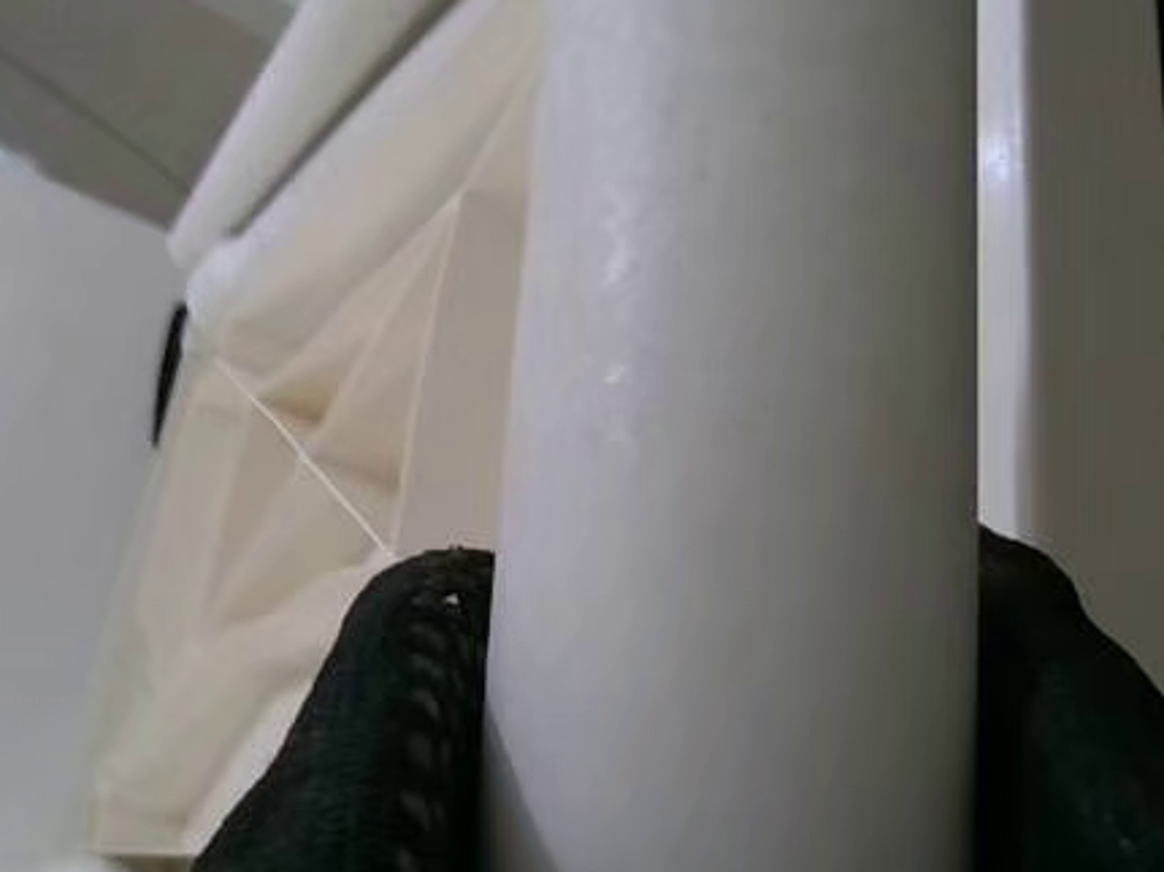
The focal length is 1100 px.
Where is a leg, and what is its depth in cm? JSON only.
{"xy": [751, 548], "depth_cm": 6.5}
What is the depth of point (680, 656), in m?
0.064
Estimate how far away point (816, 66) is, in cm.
7.0
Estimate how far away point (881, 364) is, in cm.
6.8
